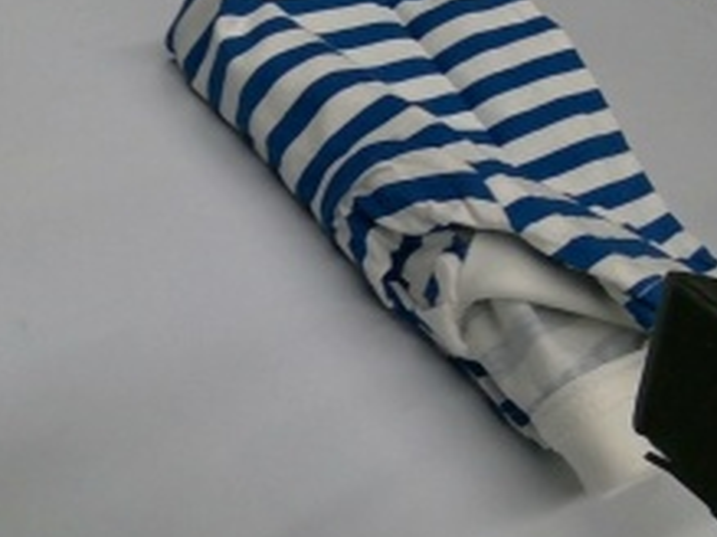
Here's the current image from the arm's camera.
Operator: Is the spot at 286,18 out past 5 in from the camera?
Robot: yes
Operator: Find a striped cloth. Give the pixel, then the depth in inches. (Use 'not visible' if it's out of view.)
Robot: 440,132, 8.8 in
